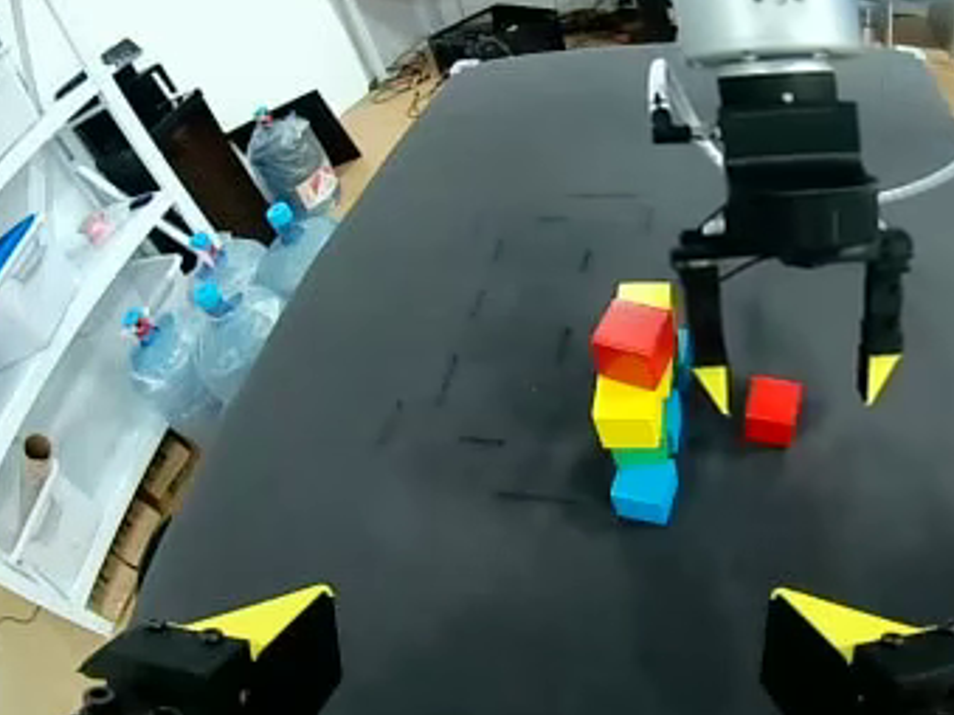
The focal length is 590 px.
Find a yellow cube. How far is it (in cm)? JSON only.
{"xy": [628, 412], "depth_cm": 28.5}
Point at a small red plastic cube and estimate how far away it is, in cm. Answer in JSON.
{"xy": [775, 398], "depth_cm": 33.6}
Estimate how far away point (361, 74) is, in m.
2.766
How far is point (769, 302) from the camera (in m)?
0.416
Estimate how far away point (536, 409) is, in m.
0.409
